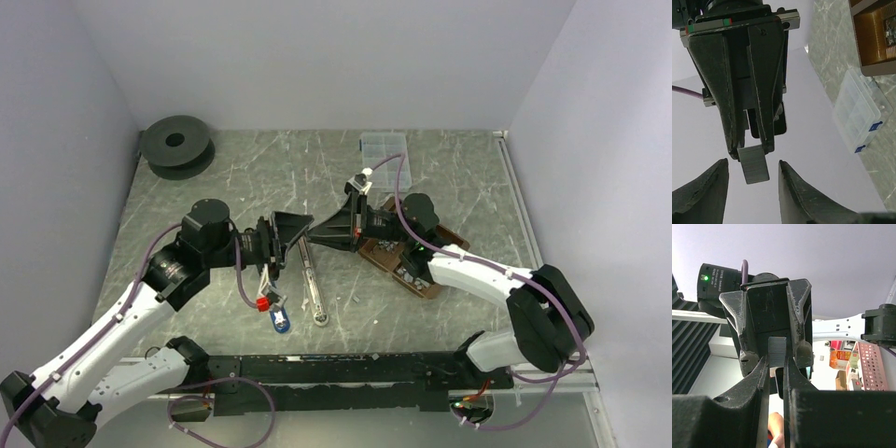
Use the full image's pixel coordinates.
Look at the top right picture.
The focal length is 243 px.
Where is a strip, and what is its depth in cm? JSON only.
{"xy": [754, 163], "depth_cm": 12.1}
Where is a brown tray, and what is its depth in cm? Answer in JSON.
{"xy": [873, 56], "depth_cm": 47.0}
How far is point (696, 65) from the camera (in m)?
0.14
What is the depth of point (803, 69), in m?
0.89
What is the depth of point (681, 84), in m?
0.90
